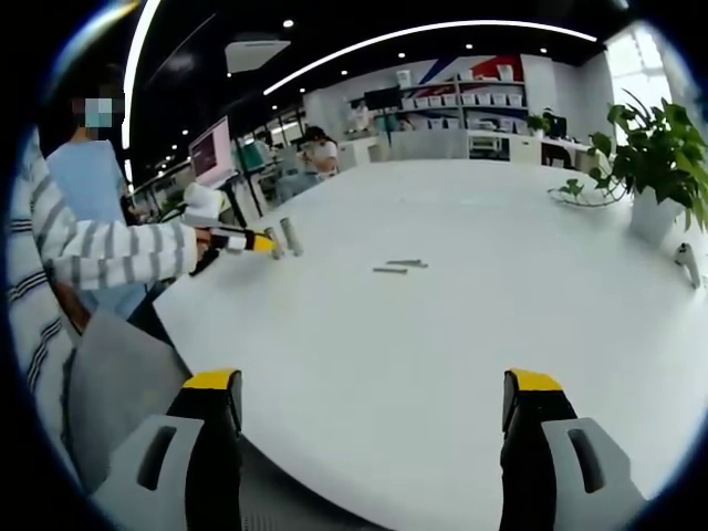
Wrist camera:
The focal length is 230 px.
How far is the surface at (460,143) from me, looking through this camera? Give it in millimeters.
936 mm

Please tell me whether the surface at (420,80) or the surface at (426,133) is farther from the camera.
the surface at (420,80)

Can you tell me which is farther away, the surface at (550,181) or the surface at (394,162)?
the surface at (394,162)

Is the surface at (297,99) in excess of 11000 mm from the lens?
no

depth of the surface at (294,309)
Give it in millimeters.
314 mm

